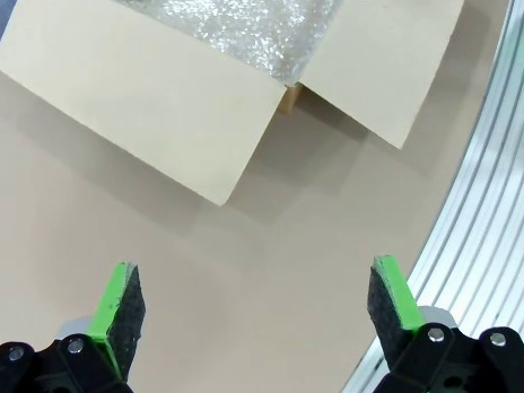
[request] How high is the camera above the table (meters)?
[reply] 0.449 m
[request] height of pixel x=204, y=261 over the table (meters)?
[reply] 0.000 m
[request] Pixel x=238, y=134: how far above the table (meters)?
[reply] 0.084 m
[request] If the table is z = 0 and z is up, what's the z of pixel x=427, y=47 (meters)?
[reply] 0.078 m
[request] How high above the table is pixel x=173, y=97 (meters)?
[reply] 0.085 m
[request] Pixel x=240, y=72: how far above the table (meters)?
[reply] 0.098 m
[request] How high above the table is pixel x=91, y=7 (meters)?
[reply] 0.097 m
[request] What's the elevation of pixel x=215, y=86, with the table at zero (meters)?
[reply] 0.092 m
